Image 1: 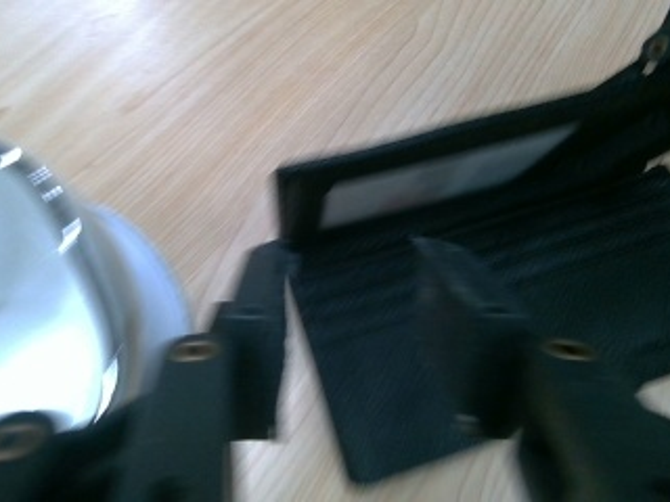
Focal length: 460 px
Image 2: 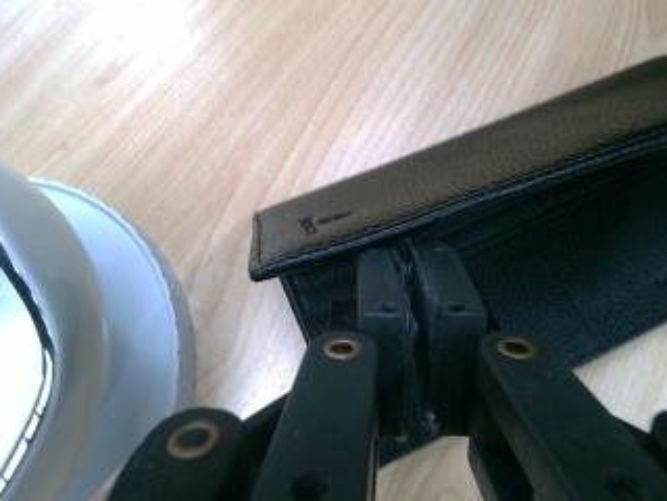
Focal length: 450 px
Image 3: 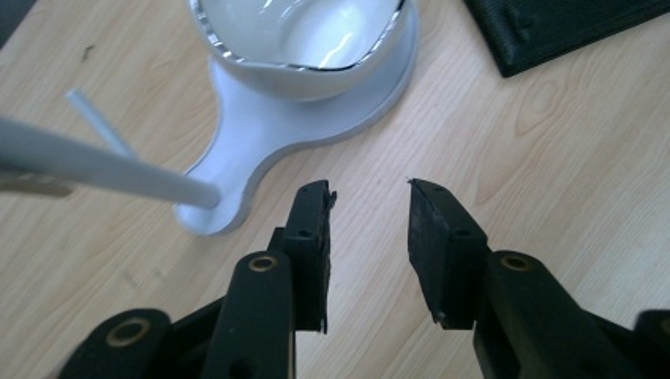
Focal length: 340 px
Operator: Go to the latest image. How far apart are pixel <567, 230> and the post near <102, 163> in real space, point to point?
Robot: 26.9 centimeters or so.
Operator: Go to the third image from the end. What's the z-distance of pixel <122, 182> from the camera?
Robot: 21.6 centimeters or so.
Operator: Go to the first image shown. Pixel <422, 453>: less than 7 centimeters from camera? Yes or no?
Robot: No.
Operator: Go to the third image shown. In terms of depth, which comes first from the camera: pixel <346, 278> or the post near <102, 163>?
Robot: The post near <102, 163> is closer.
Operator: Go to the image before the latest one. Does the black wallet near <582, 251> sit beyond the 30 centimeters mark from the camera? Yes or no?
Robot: No.
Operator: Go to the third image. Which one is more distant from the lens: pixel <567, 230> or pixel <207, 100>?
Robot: Pixel <207, 100> is the farther one.
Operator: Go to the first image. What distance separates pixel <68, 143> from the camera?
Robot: Maybe 22.3 centimeters.
